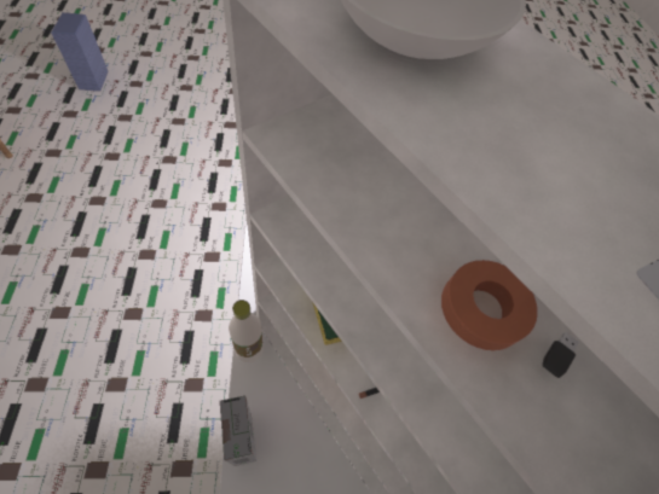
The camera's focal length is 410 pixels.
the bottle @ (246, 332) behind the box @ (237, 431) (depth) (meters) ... 0.105
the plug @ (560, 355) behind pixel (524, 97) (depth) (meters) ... 0.062
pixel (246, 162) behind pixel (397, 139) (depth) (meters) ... 0.225
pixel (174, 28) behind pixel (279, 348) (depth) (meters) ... 1.576
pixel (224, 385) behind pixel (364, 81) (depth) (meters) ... 1.194
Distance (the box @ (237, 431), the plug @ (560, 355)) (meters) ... 0.485
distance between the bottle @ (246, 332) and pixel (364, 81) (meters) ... 0.571
